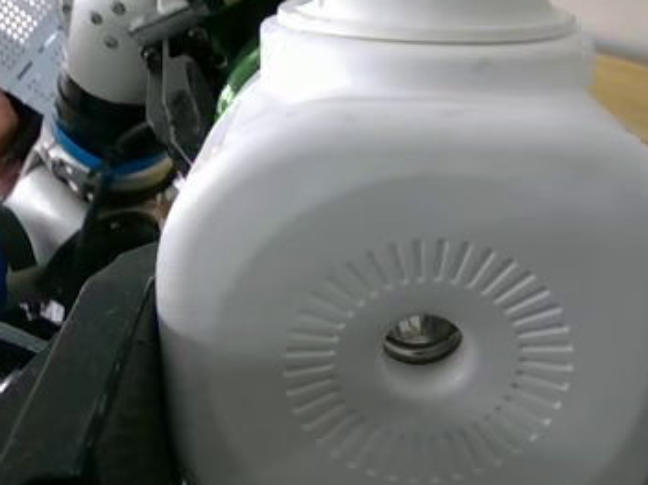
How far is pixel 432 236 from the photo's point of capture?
0.232ft

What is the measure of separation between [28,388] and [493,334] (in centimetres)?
4.5

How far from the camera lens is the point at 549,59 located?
0.232 feet

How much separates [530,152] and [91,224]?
32.4 centimetres

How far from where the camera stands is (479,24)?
7.0 centimetres

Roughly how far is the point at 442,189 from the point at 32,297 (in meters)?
0.359

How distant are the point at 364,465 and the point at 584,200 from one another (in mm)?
38

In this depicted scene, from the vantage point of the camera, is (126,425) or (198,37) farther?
(198,37)

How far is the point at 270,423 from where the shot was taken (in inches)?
3.15

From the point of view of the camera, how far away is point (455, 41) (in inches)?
2.74

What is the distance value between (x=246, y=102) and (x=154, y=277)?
0.075 feet

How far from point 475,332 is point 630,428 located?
2.0cm

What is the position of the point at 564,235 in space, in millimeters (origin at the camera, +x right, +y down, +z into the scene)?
(23, -1, 70)

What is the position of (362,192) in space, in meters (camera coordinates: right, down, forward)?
(0.004, -0.005, 0.069)

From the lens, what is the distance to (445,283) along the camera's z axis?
73 millimetres

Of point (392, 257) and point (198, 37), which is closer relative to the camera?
point (392, 257)

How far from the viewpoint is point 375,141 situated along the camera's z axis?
0.222 ft

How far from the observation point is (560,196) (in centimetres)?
6.8

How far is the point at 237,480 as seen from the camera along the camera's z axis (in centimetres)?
8.3

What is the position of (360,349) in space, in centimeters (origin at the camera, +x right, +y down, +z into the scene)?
(0.4, 1.1, 7.7)

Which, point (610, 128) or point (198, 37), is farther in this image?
point (198, 37)
